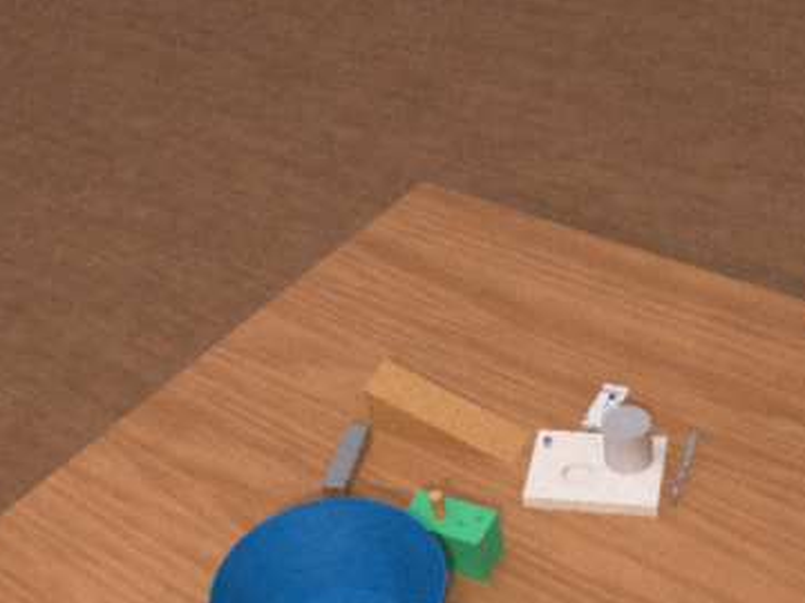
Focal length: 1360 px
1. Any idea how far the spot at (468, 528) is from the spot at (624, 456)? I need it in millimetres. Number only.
147
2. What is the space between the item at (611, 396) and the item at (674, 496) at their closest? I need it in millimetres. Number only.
68
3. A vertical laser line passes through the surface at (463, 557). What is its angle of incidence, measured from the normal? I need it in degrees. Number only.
90
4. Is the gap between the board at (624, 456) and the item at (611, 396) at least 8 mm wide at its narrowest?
Yep.
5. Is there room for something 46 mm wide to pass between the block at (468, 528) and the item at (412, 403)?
Yep.
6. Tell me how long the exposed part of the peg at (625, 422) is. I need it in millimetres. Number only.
40
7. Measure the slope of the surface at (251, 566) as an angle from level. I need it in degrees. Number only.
63
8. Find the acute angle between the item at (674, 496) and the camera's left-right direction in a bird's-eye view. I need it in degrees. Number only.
69
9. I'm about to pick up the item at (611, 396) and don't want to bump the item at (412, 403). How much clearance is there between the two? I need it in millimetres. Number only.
44
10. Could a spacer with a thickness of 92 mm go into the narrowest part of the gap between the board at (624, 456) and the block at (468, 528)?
Nope.
